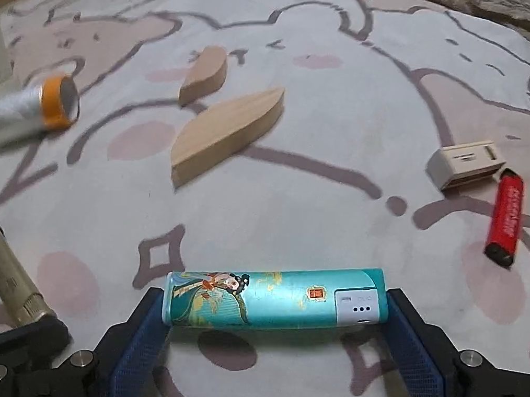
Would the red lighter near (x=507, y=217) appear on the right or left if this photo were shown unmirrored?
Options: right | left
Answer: right
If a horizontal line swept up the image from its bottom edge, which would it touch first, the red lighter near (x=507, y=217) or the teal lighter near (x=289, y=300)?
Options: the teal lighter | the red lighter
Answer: the teal lighter
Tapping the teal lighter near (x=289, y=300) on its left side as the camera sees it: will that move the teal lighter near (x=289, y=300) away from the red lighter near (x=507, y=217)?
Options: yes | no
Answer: no
